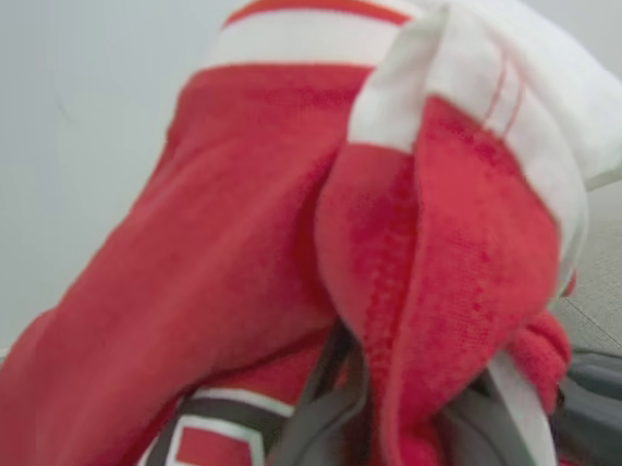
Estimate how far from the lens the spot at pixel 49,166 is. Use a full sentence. In this image, the depth of the spot at pixel 49,166 is roughly 59 centimeters.
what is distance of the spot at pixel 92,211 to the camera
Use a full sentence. In this image, the depth of the spot at pixel 92,211 is roughly 63 centimeters.
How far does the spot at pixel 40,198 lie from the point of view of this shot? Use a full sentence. The spot at pixel 40,198 appears at a camera distance of 61 centimeters.
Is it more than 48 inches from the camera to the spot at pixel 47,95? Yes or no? No
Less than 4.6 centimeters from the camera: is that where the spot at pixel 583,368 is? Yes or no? No
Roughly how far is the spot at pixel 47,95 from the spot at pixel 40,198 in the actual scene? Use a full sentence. The real-world distance between the spot at pixel 47,95 and the spot at pixel 40,198 is approximately 11 centimeters.
